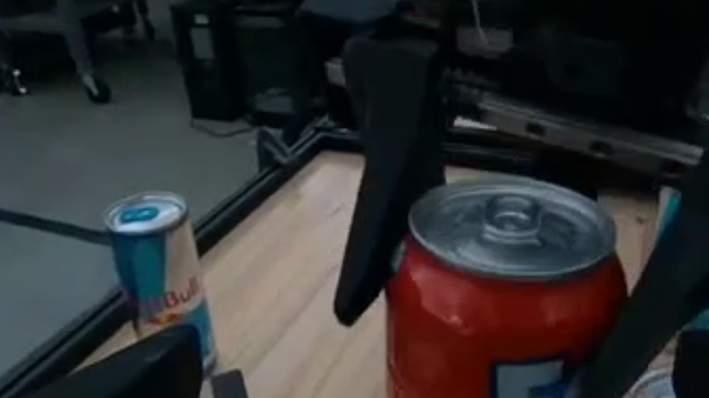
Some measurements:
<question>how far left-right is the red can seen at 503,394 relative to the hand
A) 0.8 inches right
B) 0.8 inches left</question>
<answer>A) 0.8 inches right</answer>
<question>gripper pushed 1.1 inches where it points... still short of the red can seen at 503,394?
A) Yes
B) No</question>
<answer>A) Yes</answer>
